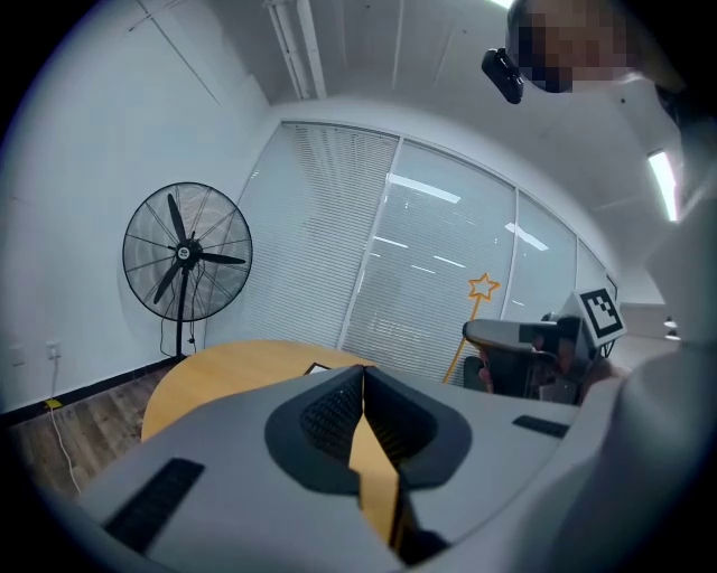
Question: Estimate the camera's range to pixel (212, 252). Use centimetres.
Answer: 80.5 centimetres.

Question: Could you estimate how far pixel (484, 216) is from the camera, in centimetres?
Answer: Roughly 107.3 centimetres.

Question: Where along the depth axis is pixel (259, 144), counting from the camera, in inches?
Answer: It's 41.9 inches away.

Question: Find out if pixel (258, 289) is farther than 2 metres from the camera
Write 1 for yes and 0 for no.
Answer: 0

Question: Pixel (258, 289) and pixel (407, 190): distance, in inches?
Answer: It's about 49.6 inches.

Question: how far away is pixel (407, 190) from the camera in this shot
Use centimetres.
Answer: I'd estimate 108.6 centimetres.

